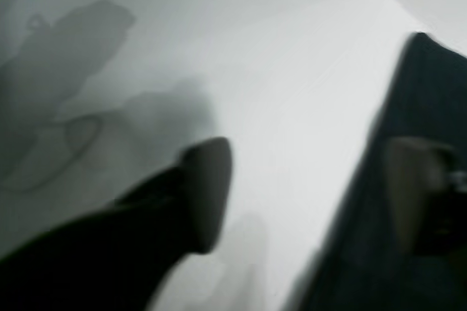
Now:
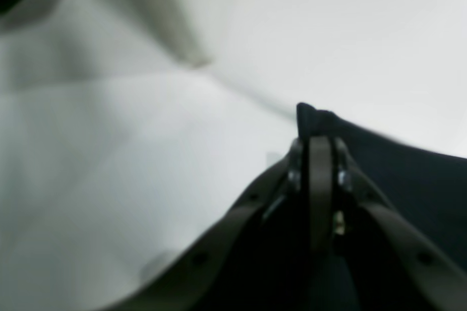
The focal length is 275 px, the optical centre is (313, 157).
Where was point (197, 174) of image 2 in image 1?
[373, 26]
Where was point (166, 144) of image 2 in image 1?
[360, 8]
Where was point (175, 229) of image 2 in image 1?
[359, 42]
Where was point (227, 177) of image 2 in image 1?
[389, 33]
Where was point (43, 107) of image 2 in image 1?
out of view
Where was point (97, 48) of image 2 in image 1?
out of view
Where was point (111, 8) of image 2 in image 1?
out of view
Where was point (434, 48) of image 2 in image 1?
out of view
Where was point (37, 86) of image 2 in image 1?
out of view
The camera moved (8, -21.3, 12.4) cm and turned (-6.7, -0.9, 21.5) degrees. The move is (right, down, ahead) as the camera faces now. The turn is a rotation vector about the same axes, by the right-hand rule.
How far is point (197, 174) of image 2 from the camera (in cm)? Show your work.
Same point in image 1: (373, 26)
Lens distortion: small
Corrected for the turn = (373, 26) rotated by (6.7, 0.9, -21.5) degrees = (319, -31)
Shift in y = -31 − 174 = -205 px
Pixels from centre = -31 − 157 = -188 px
Depth = (focal length × move down − pixels from centre × move ahead) ÷ shift = (275 × (-21.3) − (-188) × 12.4) ÷ (-205) = (-5857.5 − (-2331.2)) ÷ (-205) = -3526.3 ÷ (-205) = 17.2 cm
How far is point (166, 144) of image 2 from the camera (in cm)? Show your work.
Same point in image 1: (360, 8)
Lens distortion: small
Corrected for the turn = (360, 8) rotated by (6.7, 0.9, -21.5) degrees = (299, -45)
Shift in y = -45 − 144 = -189 px
Pixels from centre = -45 − 157 = -202 px
Depth = (focal length × move down − pixels from centre × move ahead) ÷ shift = (275 × (-21.3) − (-202) × 12.4) ÷ (-189) = (-5857.5 − (-2504.8)) ÷ (-189) = -3352.7 ÷ (-189) = 17.7 cm
